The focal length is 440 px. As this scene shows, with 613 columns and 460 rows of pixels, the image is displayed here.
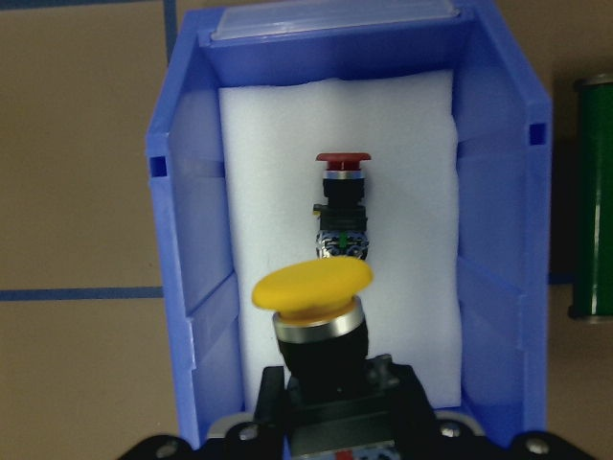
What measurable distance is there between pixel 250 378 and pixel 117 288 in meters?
0.139

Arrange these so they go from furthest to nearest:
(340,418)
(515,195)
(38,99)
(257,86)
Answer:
1. (38,99)
2. (257,86)
3. (515,195)
4. (340,418)

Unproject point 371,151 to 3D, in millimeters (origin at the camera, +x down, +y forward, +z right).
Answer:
(-59, 328, 46)

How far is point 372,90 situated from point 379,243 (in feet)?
0.371

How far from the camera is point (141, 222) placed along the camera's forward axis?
14.69 inches

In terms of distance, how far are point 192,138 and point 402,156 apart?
151mm

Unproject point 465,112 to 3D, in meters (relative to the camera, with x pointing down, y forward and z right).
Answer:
(-0.081, 0.303, 0.106)

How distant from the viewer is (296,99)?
32.5 cm

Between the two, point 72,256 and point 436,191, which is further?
point 72,256

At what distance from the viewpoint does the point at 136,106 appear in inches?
14.23

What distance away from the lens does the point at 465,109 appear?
0.303m

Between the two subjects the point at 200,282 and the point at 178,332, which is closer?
the point at 178,332

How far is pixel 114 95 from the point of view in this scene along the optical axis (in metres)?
0.361

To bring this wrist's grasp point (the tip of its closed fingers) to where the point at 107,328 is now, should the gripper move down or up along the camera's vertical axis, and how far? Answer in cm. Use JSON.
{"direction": "down", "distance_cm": 2.6}

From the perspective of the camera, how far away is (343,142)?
0.328m

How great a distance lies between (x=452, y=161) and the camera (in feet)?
1.069

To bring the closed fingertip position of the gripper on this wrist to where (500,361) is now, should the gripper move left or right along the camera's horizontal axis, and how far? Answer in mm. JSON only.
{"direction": "right", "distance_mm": 104}

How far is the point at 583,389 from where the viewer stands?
37.8cm

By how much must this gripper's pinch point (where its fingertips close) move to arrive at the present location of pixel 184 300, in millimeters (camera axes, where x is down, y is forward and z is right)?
(-20, 79, -80)

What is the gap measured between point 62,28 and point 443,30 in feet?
0.969

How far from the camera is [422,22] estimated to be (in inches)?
11.06

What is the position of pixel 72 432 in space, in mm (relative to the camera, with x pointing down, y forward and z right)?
(182, 401, -214)

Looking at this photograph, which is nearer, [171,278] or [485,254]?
[171,278]

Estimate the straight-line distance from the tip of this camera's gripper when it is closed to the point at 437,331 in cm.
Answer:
20.5

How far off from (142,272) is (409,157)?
239 millimetres

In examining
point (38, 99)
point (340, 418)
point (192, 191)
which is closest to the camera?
point (340, 418)

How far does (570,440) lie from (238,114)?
0.390 meters
